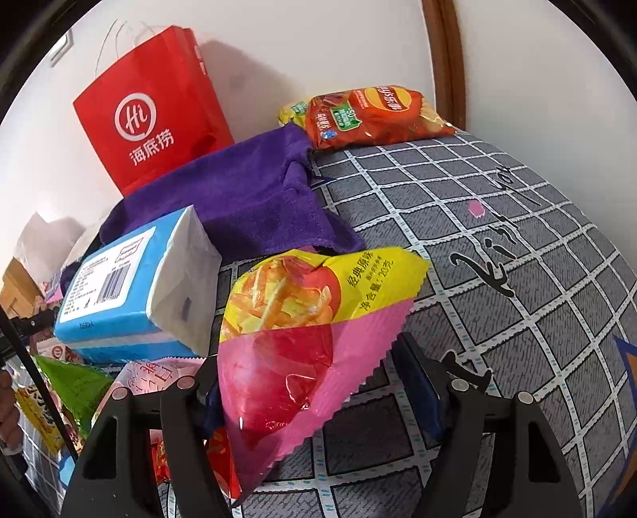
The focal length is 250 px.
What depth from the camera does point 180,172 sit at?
0.307 meters

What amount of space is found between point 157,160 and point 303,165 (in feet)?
0.957

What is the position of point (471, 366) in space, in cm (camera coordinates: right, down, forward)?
(7.1, 4.6, 9.6)

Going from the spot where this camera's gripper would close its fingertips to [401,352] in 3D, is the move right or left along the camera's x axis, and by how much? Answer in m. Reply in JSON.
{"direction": "right", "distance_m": 0.031}

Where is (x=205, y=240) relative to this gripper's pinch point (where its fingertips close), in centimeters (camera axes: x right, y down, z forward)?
(-8.6, -5.9, 3.3)

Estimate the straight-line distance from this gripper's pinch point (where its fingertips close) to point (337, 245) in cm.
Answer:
5.8

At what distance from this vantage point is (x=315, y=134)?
0.261 meters

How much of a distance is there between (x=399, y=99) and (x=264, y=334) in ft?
1.091

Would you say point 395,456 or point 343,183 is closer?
point 395,456

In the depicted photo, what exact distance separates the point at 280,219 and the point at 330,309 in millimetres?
99

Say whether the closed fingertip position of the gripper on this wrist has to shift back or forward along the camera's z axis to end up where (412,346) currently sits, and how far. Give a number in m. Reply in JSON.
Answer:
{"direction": "back", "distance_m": 0.038}

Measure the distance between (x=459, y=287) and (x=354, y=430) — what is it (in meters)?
0.096

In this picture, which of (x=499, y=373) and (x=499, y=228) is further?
(x=499, y=228)

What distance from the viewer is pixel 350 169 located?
0.239 meters

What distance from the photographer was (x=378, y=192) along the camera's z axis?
0.662ft

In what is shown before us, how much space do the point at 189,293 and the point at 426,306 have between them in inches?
5.32

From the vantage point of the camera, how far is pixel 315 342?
7.4cm

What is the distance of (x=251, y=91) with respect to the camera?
1.182 ft

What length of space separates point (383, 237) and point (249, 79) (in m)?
0.424

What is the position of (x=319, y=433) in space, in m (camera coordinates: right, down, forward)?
(-0.002, 0.075, 0.095)

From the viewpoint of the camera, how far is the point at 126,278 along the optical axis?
10.8 centimetres

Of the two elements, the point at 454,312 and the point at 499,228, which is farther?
the point at 499,228

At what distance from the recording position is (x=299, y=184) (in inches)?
6.47

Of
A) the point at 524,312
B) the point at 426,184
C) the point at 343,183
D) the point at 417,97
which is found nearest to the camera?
the point at 524,312

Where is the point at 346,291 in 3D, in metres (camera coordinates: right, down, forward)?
(0.008, 0.007, 0.083)

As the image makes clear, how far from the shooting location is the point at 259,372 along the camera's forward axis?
6.8 cm

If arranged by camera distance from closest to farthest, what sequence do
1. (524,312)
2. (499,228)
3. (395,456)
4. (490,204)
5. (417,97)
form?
1. (395,456)
2. (524,312)
3. (499,228)
4. (490,204)
5. (417,97)
